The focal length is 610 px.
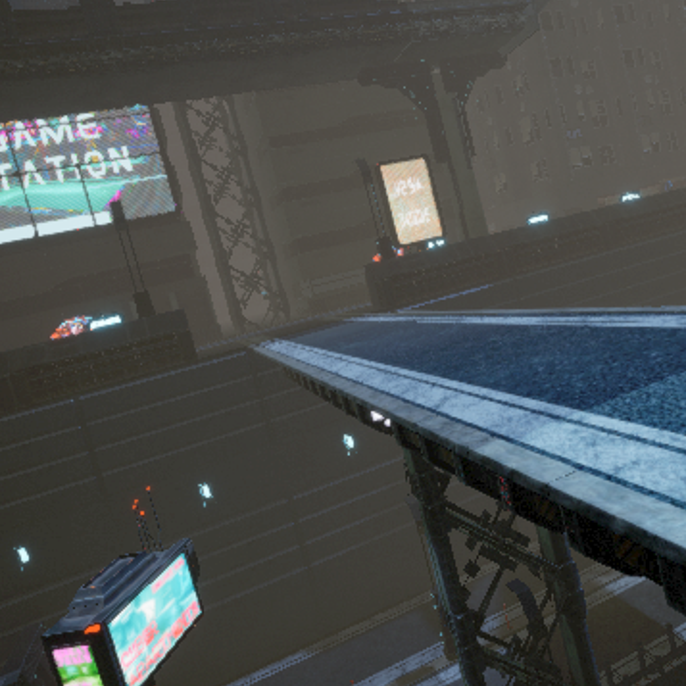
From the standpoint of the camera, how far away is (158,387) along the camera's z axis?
23.6 meters

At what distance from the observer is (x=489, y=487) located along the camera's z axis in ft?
27.5

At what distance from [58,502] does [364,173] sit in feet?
57.9

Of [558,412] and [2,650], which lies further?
[2,650]

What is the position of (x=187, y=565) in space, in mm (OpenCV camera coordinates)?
(-3010, 4439, 13153)

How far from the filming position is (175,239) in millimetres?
33796

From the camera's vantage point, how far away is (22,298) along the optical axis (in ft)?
110

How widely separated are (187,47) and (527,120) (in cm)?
2554

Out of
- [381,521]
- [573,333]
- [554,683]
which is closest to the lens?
[573,333]

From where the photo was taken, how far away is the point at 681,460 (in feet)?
12.4

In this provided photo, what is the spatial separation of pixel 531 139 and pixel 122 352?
30981mm

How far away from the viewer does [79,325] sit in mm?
32988

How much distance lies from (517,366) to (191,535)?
19.2 metres

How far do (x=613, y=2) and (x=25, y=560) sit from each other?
44.8m

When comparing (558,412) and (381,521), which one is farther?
(381,521)

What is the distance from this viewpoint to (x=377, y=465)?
25.7 m

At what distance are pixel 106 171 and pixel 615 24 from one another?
33110mm

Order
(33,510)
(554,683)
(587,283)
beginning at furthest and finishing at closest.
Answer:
(587,283) → (33,510) → (554,683)

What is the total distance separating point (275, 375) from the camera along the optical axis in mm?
24531

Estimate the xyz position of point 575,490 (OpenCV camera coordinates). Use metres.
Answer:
(1.48, 0.93, 3.76)

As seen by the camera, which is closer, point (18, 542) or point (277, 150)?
point (18, 542)

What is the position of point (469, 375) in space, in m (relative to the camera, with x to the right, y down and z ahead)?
(1.73, 0.43, 8.11)

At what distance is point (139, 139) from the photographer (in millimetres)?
32917
